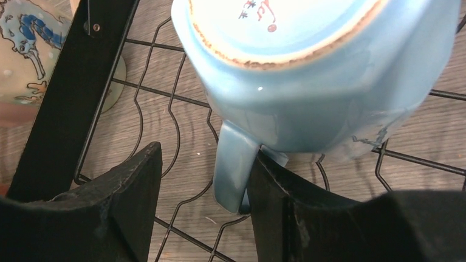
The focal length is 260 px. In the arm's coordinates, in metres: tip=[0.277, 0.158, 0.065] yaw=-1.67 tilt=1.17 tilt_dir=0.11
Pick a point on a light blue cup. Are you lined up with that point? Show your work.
Light blue cup: pixel (319, 46)
Going straight down, the gripper lands at: (234, 159)
Offset right in the picture ≈ 0.068 m
Offset up in the picture ≈ 0.016 m
Picture right, in the arm's axes = (cos(yaw), sin(yaw)) = (cos(-1.67), sin(-1.67)) = (-0.099, -0.995)
Picture up, in the arm's axes = (-sin(yaw), cos(yaw)) = (0.995, -0.099)
Move = offset right * picture right + offset up * picture up = 0.068 * (-0.099, -0.995) + 0.016 * (0.995, -0.099) = (0.009, -0.069) m
Target = tip + move = (0.277, 0.158) + (0.009, -0.069) = (0.286, 0.089) m
Length of the move = sqrt(0.009^2 + (-0.069)^2) = 0.070 m
Lined up (within 0.02 m)? 0.070 >= 0.02, so no
